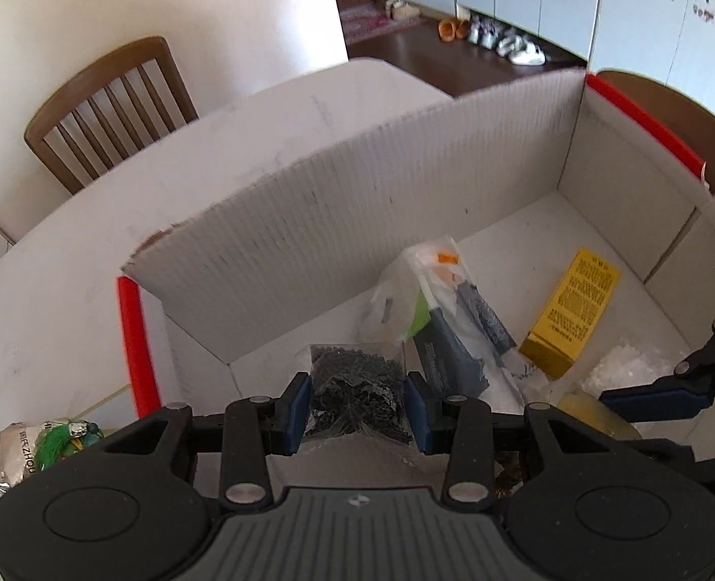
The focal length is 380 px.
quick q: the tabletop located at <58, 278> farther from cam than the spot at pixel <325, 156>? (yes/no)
Yes.
